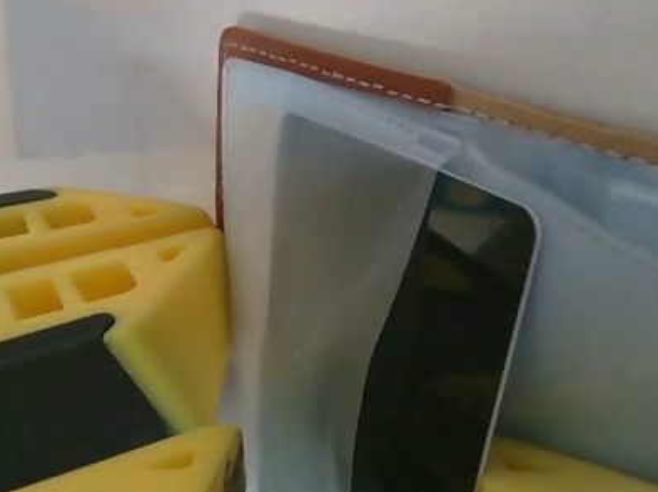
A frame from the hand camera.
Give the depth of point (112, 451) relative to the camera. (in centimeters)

10.8 centimeters

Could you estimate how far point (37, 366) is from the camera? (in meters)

0.098 meters

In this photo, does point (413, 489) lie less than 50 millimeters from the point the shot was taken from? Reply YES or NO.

NO

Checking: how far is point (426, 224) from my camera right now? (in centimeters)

9.2 centimeters

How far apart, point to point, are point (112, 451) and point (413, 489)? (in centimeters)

4.9 centimeters

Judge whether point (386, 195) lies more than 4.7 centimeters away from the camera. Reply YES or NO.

YES

